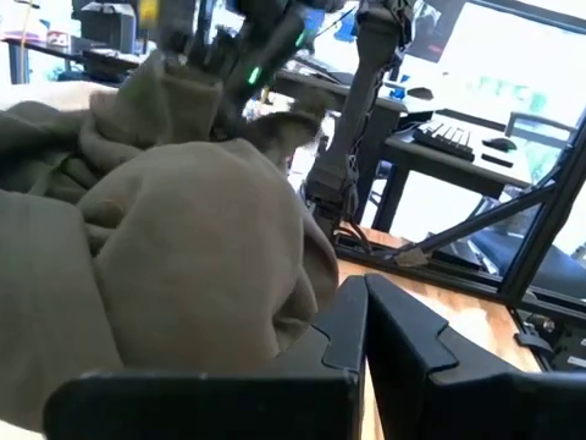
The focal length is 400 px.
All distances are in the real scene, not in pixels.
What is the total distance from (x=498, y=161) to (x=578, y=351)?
20.85 inches

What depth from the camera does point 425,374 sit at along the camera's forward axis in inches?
2.19

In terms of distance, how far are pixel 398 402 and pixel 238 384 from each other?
0.047 meters

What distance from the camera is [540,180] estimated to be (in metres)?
0.680

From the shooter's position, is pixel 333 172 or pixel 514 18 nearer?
pixel 333 172

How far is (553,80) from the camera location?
2.917 meters

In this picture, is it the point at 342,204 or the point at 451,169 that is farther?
the point at 451,169

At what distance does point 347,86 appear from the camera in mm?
1077

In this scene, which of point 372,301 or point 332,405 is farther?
point 372,301

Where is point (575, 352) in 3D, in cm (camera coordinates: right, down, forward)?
(56.2, 26.4, 74.1)

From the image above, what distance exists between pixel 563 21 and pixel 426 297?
3.164 meters

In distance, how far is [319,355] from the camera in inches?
2.44

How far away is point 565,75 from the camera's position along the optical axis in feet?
9.473

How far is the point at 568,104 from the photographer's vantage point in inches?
115.77

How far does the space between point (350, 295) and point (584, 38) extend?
3.726 meters

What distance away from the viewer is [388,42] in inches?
21.77

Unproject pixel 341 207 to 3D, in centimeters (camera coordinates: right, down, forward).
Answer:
(8.2, -2.1, 66.5)
